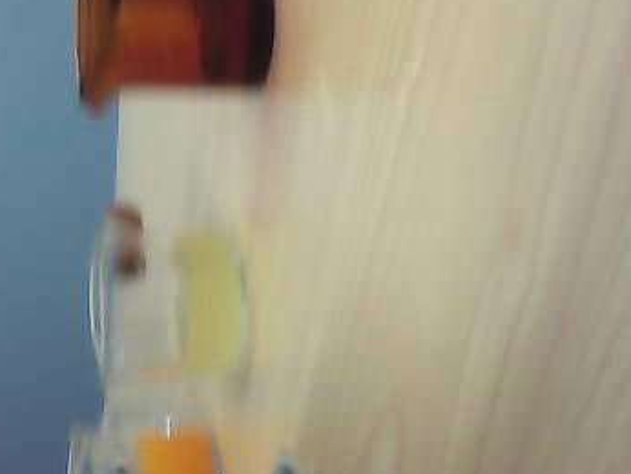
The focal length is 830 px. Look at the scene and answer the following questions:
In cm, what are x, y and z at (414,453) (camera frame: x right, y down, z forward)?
(2.1, 4.6, 18.5)

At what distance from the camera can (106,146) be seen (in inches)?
67.71

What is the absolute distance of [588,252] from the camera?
4.93 inches

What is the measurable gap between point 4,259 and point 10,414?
0.52 metres

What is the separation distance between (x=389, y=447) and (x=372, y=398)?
13 millimetres

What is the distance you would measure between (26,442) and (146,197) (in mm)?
1856

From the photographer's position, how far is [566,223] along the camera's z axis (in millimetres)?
129

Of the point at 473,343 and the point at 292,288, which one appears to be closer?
the point at 473,343

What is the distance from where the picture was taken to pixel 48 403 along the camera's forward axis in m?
2.15

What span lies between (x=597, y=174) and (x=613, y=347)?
0.97 inches

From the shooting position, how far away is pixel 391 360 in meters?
0.19

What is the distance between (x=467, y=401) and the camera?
0.531 feet

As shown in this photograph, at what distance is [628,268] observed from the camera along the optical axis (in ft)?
0.38

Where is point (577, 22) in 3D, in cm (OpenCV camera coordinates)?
(3.9, -3.2, 12.4)

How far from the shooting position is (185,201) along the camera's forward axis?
1.446 ft

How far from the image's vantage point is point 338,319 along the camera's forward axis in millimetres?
226

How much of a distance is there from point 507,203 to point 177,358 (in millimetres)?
211

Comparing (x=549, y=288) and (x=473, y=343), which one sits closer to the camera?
(x=549, y=288)

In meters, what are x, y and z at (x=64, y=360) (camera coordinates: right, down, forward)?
(-0.621, 0.303, 2.067)

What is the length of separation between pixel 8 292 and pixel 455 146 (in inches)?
73.91

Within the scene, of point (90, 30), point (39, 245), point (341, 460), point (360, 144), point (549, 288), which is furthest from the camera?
point (39, 245)

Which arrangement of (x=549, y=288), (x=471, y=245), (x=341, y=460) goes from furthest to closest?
(x=341, y=460) → (x=471, y=245) → (x=549, y=288)

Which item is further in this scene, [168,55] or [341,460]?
[168,55]
